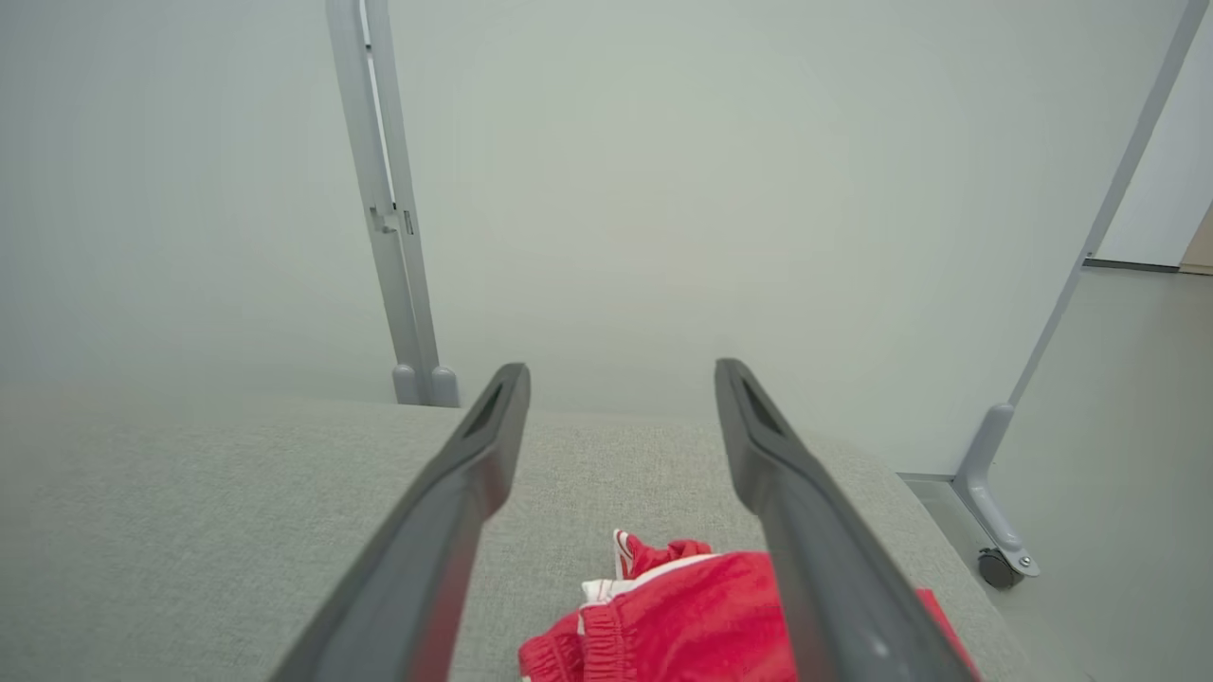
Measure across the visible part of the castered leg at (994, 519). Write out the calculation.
Actual size: about 24.6 cm
Endpoints: (979, 428), (1005, 587)
Size in pixels = sqrt((1005 - 979)^2 + (587 - 428)^2) = 161 px
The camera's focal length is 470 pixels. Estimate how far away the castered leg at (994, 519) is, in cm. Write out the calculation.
Distance = focal length * actual size / size in pixels = 470 * 24.6 / 161 = 71.8 cm
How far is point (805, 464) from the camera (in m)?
0.080
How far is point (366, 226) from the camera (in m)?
0.698
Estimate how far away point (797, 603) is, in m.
0.067
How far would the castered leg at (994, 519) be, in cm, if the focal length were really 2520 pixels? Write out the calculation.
Distance = focal length * actual size / size in pixels = 2520 * 24.6 / 161 = 385.0 cm
